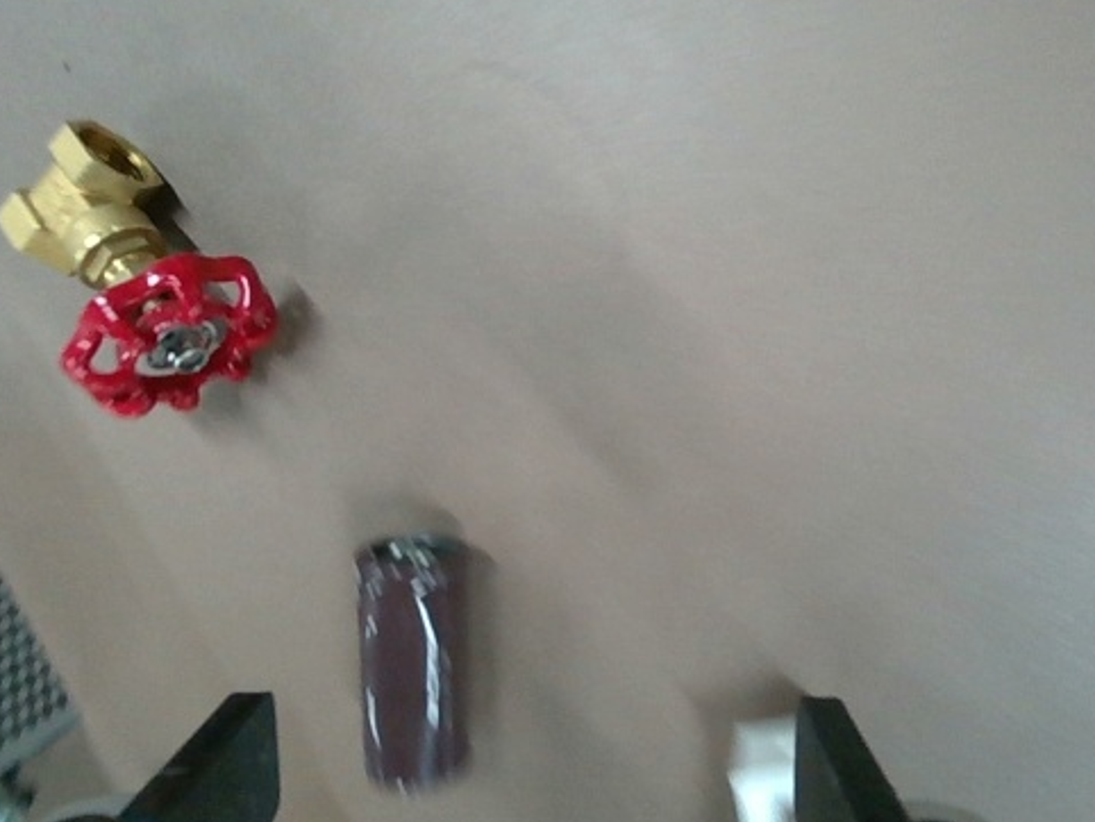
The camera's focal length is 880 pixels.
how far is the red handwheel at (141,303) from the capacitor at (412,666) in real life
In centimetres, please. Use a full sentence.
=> The capacitor at (412,666) and the red handwheel at (141,303) sit about 11.0cm from each other.
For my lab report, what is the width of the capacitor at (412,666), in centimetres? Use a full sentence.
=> The capacitor at (412,666) has a width of 2.9cm.
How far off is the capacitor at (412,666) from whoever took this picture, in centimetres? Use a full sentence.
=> The capacitor at (412,666) sits 22.7cm from the camera.
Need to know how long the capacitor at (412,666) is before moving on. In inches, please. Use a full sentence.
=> A ruler laid along the capacitor at (412,666) would read about 2.6in.
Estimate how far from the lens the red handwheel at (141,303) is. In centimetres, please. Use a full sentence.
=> The distance from the camera to the red handwheel at (141,303) is 20.1cm.
